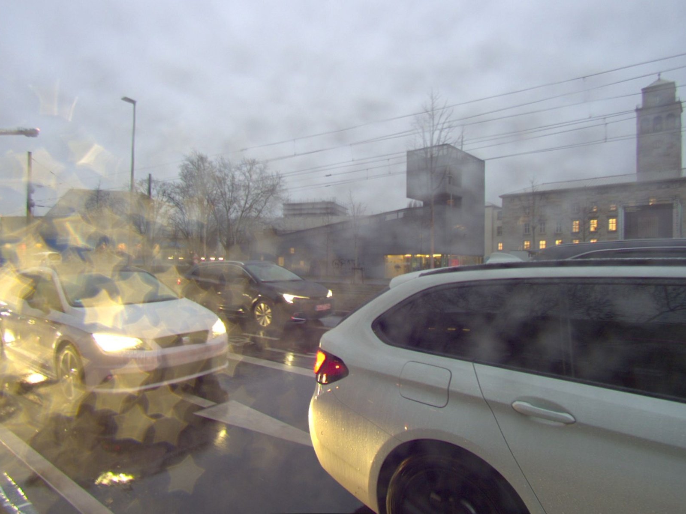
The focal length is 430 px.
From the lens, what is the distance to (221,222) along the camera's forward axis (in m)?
66.9

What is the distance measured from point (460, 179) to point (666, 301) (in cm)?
4593

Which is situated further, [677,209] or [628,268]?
[677,209]

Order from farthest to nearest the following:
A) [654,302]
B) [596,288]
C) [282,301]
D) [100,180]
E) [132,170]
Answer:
[100,180]
[132,170]
[282,301]
[596,288]
[654,302]

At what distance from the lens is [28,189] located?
1297 inches

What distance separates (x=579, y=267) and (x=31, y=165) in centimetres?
4136

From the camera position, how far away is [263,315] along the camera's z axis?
9136 mm

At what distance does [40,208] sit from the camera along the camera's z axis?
33.6m

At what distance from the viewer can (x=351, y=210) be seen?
1032 inches

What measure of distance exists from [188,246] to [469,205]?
41915mm

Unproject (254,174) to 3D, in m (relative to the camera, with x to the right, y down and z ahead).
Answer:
(-16.40, -14.95, 78.66)

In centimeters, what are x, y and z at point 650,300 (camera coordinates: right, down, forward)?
(119, 16, 171)

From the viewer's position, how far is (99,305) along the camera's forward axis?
19.7ft

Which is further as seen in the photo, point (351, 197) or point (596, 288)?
point (351, 197)

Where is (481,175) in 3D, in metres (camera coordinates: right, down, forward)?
(15.78, -9.07, 49.60)

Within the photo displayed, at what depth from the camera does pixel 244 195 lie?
77.3 metres

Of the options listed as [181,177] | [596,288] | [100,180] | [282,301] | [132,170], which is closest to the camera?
[596,288]

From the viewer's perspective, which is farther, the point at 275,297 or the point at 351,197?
the point at 351,197

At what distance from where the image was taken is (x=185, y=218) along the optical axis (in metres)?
72.0

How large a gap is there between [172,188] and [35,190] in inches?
1163

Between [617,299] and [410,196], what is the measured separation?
4484cm

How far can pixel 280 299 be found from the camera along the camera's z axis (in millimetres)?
8876

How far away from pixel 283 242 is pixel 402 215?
63.4ft
